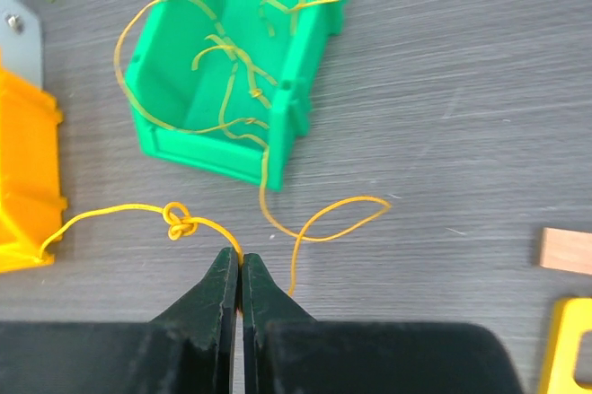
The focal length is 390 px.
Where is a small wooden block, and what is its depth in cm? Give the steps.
Pixel: (577, 251)
Edge pixels: (582, 273), (587, 232)
Size in the image = √((587 - 582)² + (273 - 232)²) = 41 px
True size ≈ 2.5 cm
Depth = focal length × true size / size in the image = 390 × 2.5 / 41 = 23.8 cm
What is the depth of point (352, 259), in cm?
28.5
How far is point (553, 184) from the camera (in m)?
0.26
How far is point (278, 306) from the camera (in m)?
0.09
